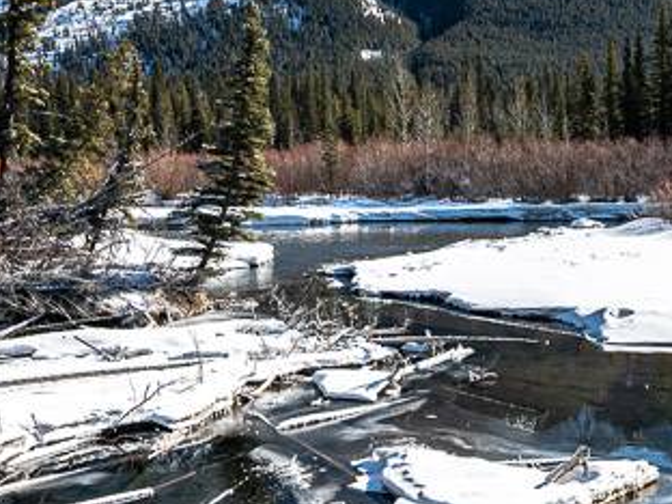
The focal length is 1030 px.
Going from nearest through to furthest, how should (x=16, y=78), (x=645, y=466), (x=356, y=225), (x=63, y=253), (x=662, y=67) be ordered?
(x=645, y=466)
(x=63, y=253)
(x=16, y=78)
(x=356, y=225)
(x=662, y=67)

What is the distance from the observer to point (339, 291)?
27.3 m

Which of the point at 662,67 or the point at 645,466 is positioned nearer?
the point at 645,466

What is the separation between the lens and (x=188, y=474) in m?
12.9

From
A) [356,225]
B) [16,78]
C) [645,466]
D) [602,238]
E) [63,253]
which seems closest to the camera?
[645,466]

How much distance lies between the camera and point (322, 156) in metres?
71.8

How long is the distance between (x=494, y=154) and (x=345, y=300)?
3894 cm

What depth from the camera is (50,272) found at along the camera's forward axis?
1924 cm

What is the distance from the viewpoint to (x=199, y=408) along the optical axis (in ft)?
48.4

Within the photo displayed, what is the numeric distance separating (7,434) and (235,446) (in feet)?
8.78

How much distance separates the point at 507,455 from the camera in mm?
12917

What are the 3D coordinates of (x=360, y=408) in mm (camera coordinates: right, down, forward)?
(422, 2250, 15426)

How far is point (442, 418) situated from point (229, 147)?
13302 millimetres

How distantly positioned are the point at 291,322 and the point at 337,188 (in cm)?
5036

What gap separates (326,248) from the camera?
4024 centimetres

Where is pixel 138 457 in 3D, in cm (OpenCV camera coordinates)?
(-233, 249, 1356)

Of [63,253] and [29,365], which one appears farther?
[63,253]

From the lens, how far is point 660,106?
65.8 metres

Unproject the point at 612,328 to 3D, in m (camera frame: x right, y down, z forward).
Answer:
(5.50, 1.53, 20.06)

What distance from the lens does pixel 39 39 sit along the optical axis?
81.6 feet

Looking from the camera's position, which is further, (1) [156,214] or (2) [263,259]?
(1) [156,214]

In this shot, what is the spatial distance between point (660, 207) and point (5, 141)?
2371 cm

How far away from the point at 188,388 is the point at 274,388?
1.85 m
